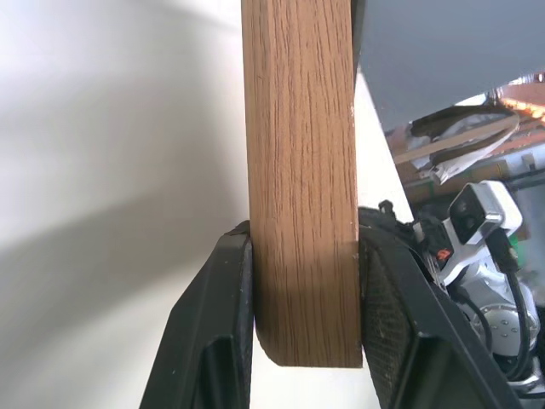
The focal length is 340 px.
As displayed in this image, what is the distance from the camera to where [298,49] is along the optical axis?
0.085m

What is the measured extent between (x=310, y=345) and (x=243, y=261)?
0.027m

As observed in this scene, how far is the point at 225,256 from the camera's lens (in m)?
0.075

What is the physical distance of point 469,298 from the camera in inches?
11.84

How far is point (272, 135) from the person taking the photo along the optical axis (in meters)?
0.083

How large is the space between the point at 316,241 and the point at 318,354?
27mm

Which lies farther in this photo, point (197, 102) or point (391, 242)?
point (197, 102)

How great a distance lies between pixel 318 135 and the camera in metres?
0.083

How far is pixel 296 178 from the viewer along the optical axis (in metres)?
0.081

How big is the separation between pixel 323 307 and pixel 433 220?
240 millimetres

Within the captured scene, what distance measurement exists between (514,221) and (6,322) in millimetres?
298

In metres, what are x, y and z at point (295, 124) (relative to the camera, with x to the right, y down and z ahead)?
(0.006, -0.020, 0.083)

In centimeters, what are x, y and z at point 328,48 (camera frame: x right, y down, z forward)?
(1.4, -4.0, 8.5)

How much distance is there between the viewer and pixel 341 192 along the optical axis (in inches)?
3.17

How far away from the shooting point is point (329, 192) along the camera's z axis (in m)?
0.081

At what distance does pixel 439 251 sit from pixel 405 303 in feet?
0.770

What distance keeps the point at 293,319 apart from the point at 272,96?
0.055 meters

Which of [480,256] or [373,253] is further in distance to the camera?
[480,256]

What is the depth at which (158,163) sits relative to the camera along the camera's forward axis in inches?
7.30

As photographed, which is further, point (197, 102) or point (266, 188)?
point (197, 102)

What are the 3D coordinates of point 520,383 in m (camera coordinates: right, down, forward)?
(0.214, 0.153, 0.287)
